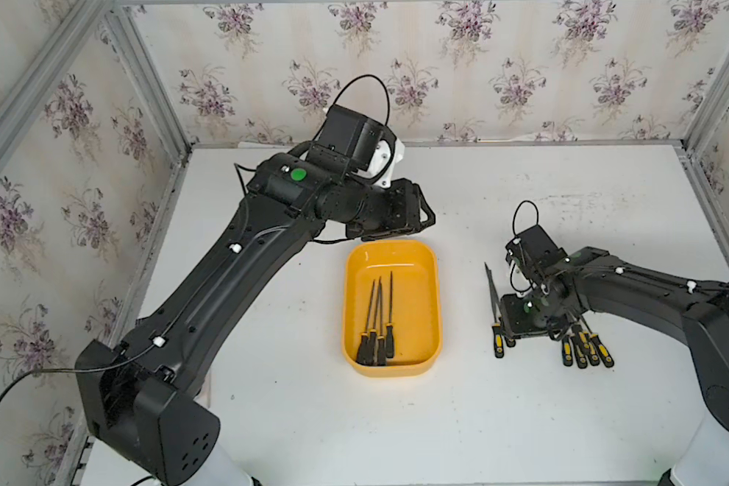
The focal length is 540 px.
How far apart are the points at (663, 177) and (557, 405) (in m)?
0.595
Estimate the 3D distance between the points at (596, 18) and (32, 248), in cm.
104.7
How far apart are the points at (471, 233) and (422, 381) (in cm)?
32.0
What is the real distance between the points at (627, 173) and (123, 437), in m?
1.055
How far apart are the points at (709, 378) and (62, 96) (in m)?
0.991
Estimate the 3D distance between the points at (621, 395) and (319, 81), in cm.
83.0
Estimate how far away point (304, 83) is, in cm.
115.0
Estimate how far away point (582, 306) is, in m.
0.679
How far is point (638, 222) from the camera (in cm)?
110.5
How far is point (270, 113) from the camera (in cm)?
120.0
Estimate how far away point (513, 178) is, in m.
1.172
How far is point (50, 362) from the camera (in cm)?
83.7
